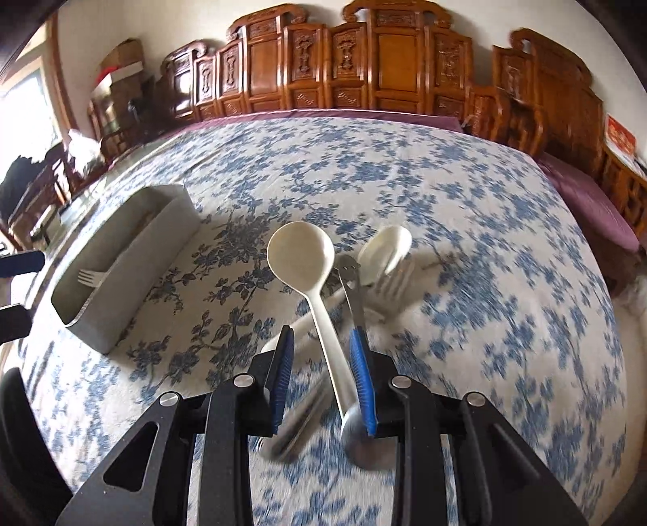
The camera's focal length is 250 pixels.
Pick the nearer of the surface at (x=370, y=152) and the surface at (x=236, y=329). -> surface at (x=236, y=329)
Roughly how far is the surface at (x=370, y=152) from the surface at (x=298, y=93) in the actual scene, in inches? Digits only. -> 40.2
Distance of the surface at (x=231, y=73) from the lens, in inches? Digits only. -> 41.6
camera to the surface at (x=298, y=93) distance pls
Measure in inches. Digits only. -> 41.2
